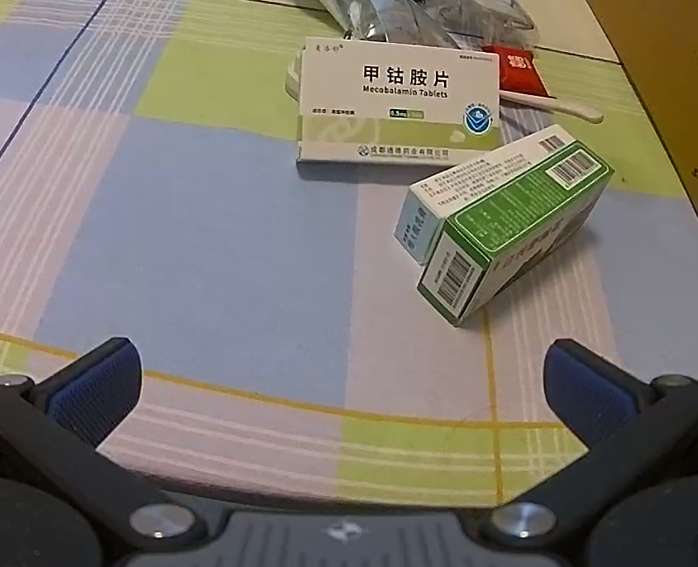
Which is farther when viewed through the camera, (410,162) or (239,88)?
(239,88)

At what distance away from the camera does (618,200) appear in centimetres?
38.6

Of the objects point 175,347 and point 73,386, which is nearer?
point 73,386

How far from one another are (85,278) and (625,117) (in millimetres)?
409

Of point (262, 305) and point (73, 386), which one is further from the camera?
point (262, 305)

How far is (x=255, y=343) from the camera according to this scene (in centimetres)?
28.5

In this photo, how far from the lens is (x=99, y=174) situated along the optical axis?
0.330 m

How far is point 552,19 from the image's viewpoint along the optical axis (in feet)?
1.724

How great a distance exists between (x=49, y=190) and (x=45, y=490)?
28.9 cm

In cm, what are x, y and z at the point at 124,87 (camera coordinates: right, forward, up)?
(-15.1, 37.8, 12.8)

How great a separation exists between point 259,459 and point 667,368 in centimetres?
22.1

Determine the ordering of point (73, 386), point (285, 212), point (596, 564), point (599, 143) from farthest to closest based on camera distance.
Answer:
point (599, 143), point (285, 212), point (73, 386), point (596, 564)

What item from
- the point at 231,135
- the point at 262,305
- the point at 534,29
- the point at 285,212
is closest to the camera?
the point at 262,305

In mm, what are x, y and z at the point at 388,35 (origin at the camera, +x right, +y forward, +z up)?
(25, 372, 157)

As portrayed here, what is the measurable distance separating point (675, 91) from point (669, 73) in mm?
19

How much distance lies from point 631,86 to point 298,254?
1.154ft

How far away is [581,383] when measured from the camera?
119 millimetres

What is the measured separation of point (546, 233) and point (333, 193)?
4.80 inches

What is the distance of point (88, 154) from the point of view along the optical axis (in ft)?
1.110

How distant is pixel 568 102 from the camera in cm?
42.2

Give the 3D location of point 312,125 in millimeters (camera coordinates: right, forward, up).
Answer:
(-21, 336, 88)

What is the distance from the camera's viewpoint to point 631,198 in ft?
1.279

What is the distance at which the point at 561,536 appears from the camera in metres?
0.062
